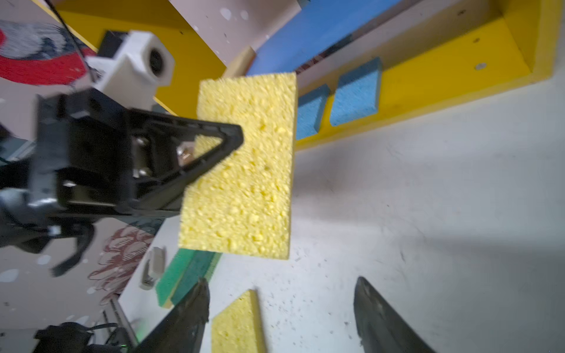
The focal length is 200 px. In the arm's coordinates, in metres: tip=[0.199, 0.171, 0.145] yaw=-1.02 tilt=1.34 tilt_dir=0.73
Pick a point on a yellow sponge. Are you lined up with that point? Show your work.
Yellow sponge: pixel (236, 202)
Spot straight below the gripper: (376, 335)
Gap right in the picture ≈ -0.029 m
Gap up in the picture ≈ 0.053 m
Picture right, in the arm's axes = (cos(yaw), sin(yaw)) = (cos(-1.02), sin(-1.02)) = (0.523, -0.852)
Picture up, in the arm's axes = (-sin(yaw), cos(yaw)) = (0.852, 0.523)
Move = gap right · picture right + gap up · picture up = -0.029 · (0.523, -0.852) + 0.053 · (0.852, 0.523) = (0.030, 0.052) m
New position = tip + move = (0.199, 0.171) + (0.030, 0.052) = (0.229, 0.223) m
Distance to move = √(0.030² + 0.052²) = 0.060 m
Lined up (within 0.02 m)? 0.060 ≥ 0.02, so no
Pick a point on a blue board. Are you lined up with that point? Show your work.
Blue board: pixel (326, 21)
Spot straight below the gripper: (376, 335)
Gap right in the picture ≈ 0.084 m, ignoring height (the point only appears left of the landing spot because of the viewpoint)
Gap up in the picture ≈ 0.253 m
Picture right, in the arm's axes = (cos(yaw), sin(yaw)) = (cos(-1.02), sin(-1.02)) = (0.523, -0.852)
Picture up, in the arm's axes = (-sin(yaw), cos(yaw)) = (0.852, 0.523)
Move = gap right · picture right + gap up · picture up = 0.084 · (0.523, -0.852) + 0.253 · (0.852, 0.523) = (0.259, 0.061) m
New position = tip + move = (0.199, 0.171) + (0.259, 0.061) = (0.458, 0.232) m
Distance to move = √(0.259² + 0.061²) = 0.266 m
Lined up (within 0.02 m)? 0.266 ≥ 0.02, so no
